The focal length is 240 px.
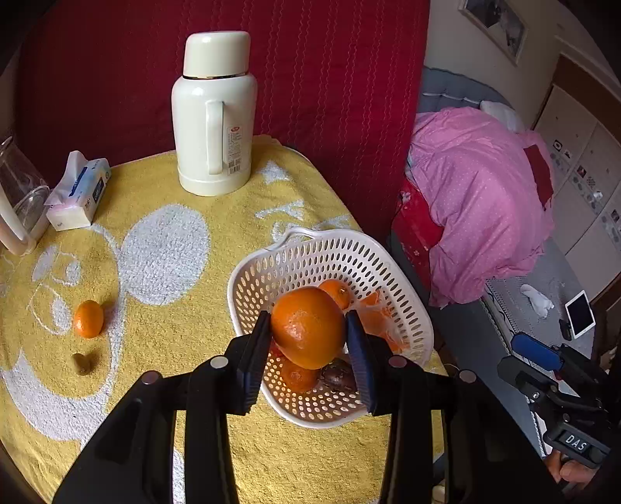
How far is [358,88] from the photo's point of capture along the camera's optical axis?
74.5cm

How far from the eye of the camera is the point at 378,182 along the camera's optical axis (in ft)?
3.453

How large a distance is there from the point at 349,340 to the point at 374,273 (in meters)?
0.158

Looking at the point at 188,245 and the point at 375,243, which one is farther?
the point at 188,245

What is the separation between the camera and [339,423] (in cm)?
14.0

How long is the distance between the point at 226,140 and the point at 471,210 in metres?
0.944

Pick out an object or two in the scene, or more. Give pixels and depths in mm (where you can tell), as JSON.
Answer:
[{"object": "white perforated basket", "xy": [361, 248], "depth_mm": 259}, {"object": "pink blanket", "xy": [481, 202], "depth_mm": 766}, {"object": "small brown fruit", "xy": [80, 363]}, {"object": "cream thermos", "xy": [214, 113], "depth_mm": 215}, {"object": "tissue pack", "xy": [80, 190]}, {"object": "glass kettle", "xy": [18, 206]}]

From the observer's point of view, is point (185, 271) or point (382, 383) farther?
point (185, 271)

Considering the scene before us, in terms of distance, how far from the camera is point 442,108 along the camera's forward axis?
109.2 centimetres

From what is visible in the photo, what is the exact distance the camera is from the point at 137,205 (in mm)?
299

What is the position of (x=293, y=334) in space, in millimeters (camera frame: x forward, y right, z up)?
(101, -6, -35)

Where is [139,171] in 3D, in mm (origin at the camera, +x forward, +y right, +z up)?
(333, -306, 153)

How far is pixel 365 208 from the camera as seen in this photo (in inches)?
44.12

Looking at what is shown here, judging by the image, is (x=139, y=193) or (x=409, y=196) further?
(x=409, y=196)

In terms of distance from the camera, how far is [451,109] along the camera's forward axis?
1.019 metres

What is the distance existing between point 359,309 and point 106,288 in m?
0.298

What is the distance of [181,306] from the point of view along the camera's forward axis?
0.234m

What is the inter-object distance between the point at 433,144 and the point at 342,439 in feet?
4.267
